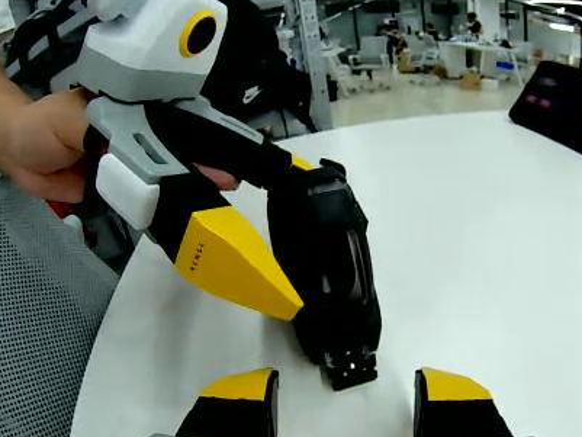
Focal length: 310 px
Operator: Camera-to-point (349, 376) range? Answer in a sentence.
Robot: Point (349, 376) sits about 14 centimetres away.
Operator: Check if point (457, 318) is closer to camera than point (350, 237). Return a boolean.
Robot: False
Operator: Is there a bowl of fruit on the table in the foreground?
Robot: No, there is no bowl of fruit on the table.
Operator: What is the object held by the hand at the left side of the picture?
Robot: It is a hand-held gripper device with jaws.
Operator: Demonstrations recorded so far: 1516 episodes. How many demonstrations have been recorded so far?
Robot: 1516 episodes
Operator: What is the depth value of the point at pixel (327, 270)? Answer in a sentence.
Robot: Its depth is about 14 centimetres.
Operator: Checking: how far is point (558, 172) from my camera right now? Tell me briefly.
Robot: Maybe 27 centimetres.
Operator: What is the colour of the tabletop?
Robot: White
